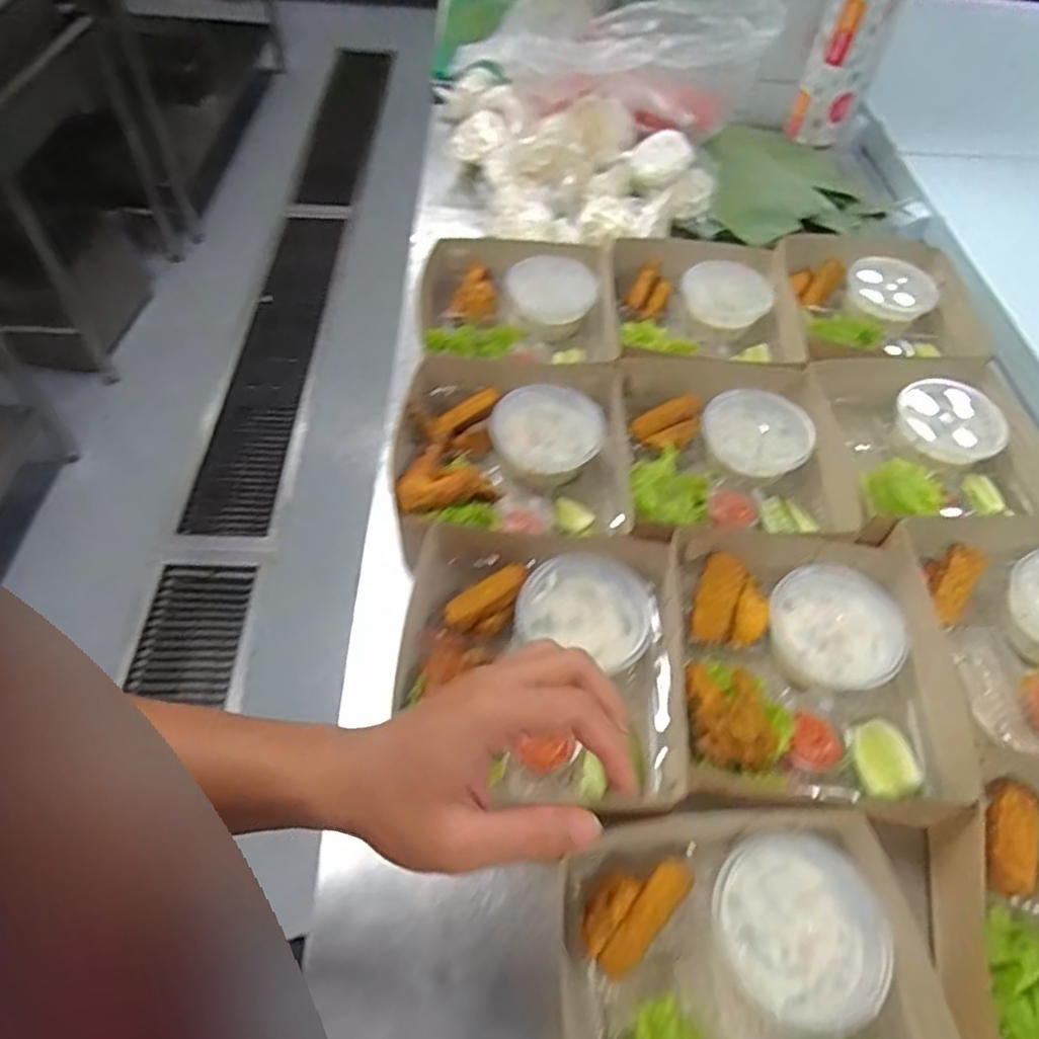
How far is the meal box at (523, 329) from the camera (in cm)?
77.6
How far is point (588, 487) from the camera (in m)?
0.630
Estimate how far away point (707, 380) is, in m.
0.637
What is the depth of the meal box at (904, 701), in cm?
54.1
